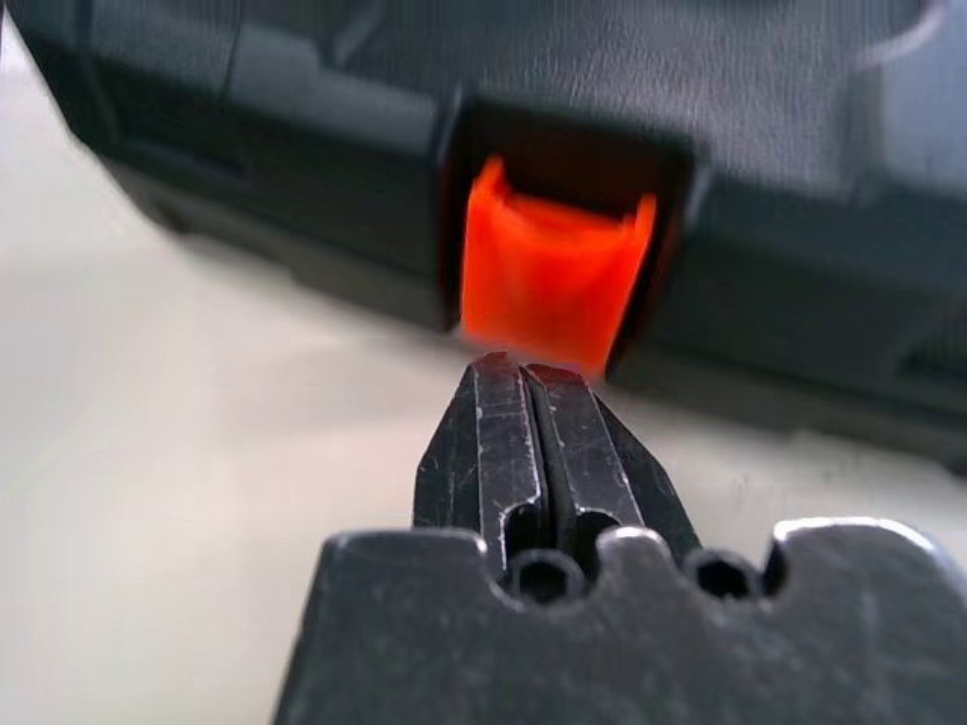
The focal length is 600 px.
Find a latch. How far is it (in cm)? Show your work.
Position in the image: (550, 274)
Endpoints: (462, 249), (631, 288)
Apparent span = √((631 - 462)² + (288 - 249)²) = 173 px
Actual span ≈ 2.7 cm
Depth = focal length × actual span / apparent span = 600 × 2.7 / 173 = 9.4 cm
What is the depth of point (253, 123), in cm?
9.3
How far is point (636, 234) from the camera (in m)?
0.082
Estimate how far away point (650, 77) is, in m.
0.080
